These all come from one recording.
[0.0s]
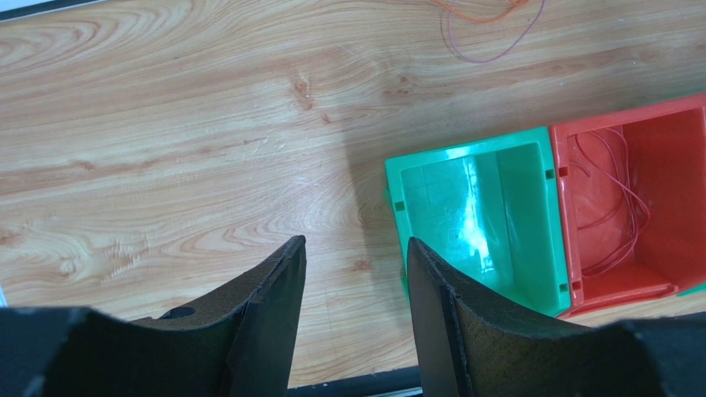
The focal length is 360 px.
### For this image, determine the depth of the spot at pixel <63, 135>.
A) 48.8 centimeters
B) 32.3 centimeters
B

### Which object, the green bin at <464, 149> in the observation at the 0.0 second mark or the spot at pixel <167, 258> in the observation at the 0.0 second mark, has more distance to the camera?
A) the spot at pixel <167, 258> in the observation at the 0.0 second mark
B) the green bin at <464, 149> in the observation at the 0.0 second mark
A

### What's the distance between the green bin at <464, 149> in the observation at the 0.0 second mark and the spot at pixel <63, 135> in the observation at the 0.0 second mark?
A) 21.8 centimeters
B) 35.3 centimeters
B

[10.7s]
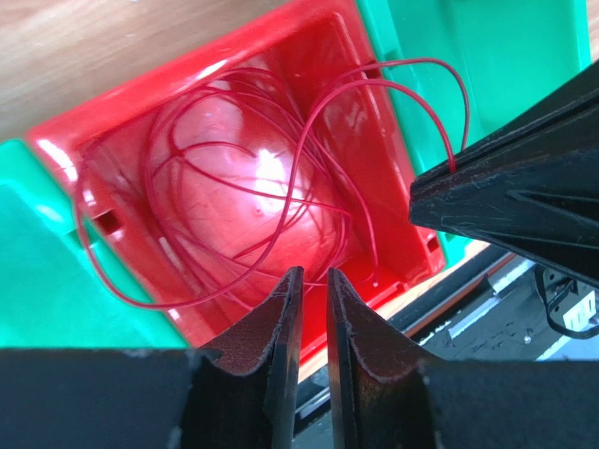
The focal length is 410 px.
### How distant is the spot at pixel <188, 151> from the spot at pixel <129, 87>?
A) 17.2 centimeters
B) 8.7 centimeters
B

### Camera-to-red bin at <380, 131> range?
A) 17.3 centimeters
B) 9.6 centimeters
A

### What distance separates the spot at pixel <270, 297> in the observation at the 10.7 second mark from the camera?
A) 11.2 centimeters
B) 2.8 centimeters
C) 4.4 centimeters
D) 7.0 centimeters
A

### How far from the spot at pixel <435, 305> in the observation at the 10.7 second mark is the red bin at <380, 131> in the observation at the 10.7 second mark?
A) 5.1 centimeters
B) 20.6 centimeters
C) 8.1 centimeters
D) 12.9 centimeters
B

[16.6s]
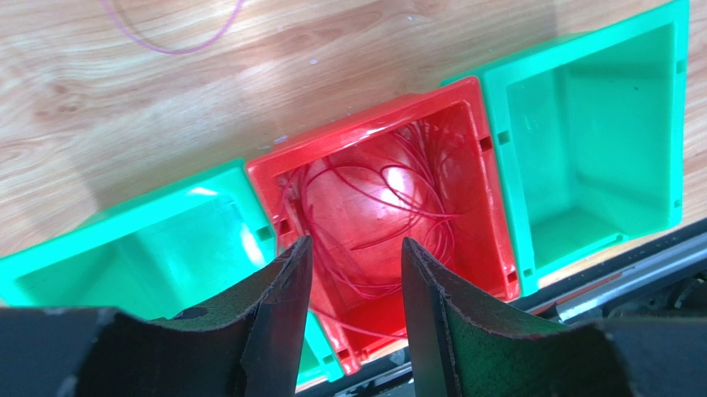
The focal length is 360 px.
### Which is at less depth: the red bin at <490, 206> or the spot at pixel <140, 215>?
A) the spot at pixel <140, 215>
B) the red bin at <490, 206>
A

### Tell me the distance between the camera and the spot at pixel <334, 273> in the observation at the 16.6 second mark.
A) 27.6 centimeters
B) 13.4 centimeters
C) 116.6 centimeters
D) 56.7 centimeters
A

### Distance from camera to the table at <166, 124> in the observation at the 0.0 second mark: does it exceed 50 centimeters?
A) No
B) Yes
A

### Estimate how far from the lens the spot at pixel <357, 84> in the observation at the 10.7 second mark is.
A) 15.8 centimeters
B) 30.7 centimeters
A

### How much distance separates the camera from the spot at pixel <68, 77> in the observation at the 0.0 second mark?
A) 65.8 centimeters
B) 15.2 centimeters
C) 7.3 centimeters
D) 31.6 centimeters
D

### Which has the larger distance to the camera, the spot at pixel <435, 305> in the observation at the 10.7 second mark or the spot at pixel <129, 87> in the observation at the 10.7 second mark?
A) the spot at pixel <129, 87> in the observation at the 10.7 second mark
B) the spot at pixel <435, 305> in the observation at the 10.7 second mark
B

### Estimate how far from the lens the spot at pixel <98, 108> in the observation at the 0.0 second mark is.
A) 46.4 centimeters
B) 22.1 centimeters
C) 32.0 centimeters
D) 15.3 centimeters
C

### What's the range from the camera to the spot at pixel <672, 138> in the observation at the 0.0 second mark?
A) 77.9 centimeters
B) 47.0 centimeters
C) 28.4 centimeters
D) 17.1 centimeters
C

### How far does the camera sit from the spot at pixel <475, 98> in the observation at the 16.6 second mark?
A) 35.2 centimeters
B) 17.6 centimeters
B

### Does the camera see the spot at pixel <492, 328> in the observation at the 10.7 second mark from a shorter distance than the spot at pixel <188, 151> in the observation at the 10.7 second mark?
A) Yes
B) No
B

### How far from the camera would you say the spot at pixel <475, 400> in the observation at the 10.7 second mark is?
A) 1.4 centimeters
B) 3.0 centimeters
B

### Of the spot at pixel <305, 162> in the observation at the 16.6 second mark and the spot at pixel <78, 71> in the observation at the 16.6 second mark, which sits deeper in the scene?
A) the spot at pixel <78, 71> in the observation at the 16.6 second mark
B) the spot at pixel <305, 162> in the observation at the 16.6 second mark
A

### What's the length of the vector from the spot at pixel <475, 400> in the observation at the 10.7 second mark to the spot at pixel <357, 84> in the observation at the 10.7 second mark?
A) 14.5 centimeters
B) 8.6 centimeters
A

